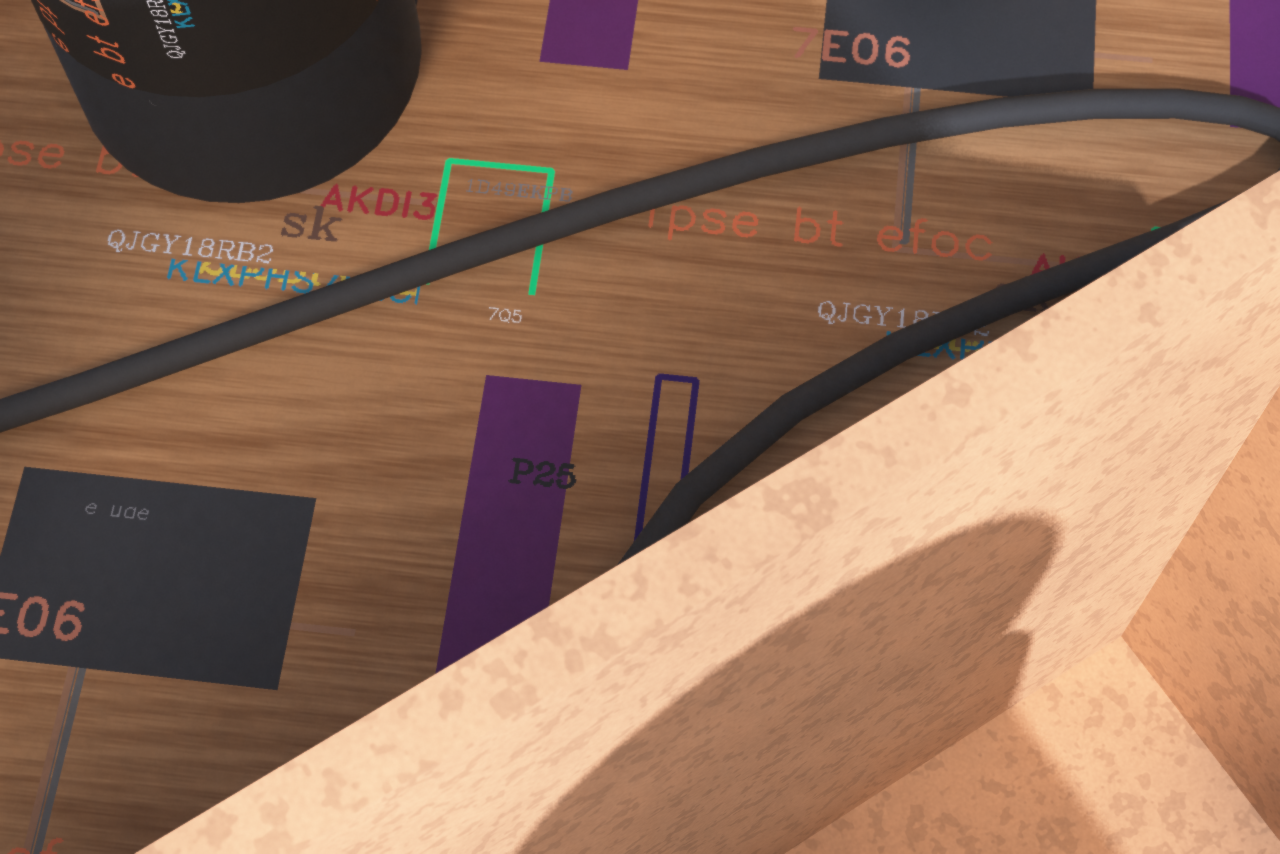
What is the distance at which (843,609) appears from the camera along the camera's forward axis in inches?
9.73

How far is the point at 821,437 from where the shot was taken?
1.329 ft

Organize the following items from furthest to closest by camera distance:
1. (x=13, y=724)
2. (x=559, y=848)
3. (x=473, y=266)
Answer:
(x=473, y=266) > (x=13, y=724) > (x=559, y=848)

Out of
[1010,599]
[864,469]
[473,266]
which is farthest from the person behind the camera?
[473,266]

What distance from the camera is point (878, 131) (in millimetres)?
428

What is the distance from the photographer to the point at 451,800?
0.218m

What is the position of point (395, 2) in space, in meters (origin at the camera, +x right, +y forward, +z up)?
(-0.050, 0.412, 0.087)

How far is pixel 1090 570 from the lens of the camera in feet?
1.034

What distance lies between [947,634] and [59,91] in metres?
0.250

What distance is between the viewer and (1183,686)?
14.56 inches

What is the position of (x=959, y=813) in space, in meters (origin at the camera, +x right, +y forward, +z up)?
(0.059, 0.370, -0.071)

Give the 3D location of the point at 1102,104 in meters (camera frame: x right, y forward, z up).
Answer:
(0.099, 0.431, 0.069)

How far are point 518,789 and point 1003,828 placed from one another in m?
0.164

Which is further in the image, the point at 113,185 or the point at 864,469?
the point at 113,185

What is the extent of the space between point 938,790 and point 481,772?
17.4 centimetres

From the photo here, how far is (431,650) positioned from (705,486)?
0.062m

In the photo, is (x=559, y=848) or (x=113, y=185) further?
(x=113, y=185)

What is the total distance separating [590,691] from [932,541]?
53mm

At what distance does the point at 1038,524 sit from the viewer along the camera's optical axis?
0.885 ft

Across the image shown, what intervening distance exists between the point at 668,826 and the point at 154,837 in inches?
4.94

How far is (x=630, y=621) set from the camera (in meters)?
0.210

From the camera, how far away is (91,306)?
0.420m

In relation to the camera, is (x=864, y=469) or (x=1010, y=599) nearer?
(x=864, y=469)
